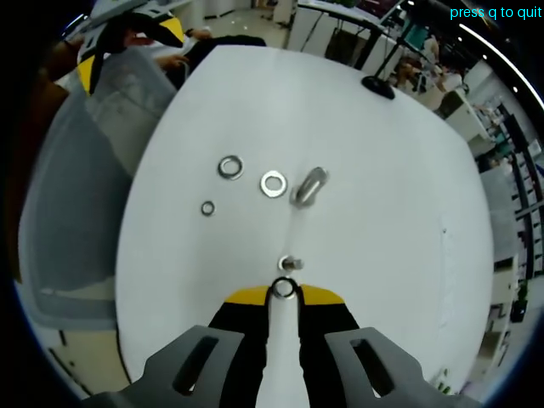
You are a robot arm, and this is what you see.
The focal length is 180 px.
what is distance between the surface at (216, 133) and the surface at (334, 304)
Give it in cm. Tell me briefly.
They're about 26.3 cm apart.
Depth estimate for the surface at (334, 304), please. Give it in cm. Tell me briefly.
The surface at (334, 304) sits about 8.0 cm away.
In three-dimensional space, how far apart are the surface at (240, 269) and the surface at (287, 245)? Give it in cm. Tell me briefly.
Roughly 6.3 cm in a straight line.
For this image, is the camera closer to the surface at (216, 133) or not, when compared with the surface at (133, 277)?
no
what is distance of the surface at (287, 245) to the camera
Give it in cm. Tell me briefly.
The camera is 21.3 cm from the surface at (287, 245).
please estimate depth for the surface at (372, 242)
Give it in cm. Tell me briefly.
Approximately 23.1 cm.
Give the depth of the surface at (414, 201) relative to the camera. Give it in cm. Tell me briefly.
About 27.0 cm from the camera.
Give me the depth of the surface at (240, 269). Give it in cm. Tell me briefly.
About 19.7 cm from the camera.
